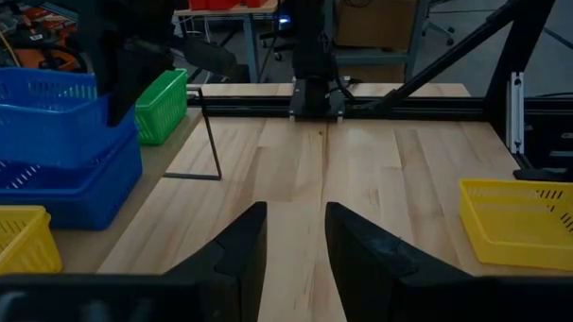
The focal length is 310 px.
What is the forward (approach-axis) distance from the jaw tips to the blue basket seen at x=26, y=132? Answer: 143 millimeters
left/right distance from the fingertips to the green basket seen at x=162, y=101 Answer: Left 148 millimeters
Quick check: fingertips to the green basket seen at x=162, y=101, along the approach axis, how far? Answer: 285 millimeters
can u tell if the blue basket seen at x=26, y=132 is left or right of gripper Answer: Left
